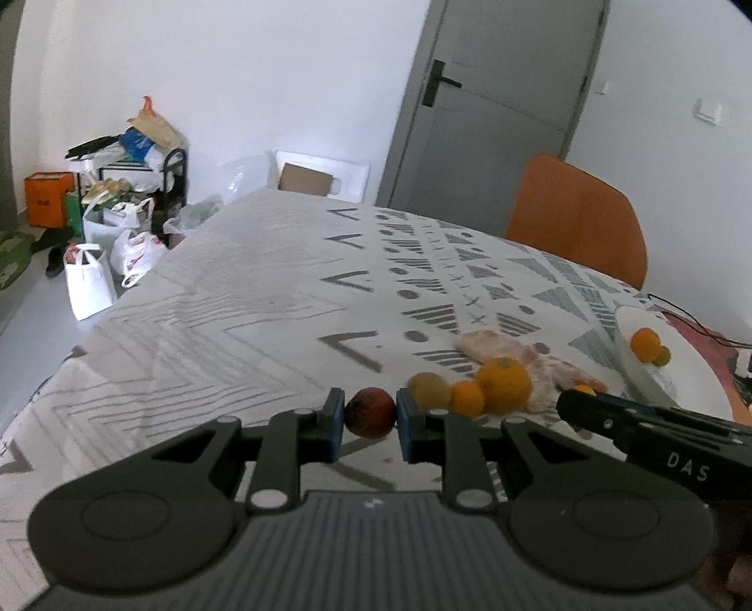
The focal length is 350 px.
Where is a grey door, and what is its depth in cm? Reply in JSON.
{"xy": [493, 103], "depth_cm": 139.2}
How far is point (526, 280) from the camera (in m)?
0.41
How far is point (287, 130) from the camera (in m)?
1.47
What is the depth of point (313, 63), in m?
1.29
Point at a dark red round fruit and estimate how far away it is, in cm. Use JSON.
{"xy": [371, 413], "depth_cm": 13.0}
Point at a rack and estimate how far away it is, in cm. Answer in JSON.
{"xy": [116, 197], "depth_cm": 127.6}
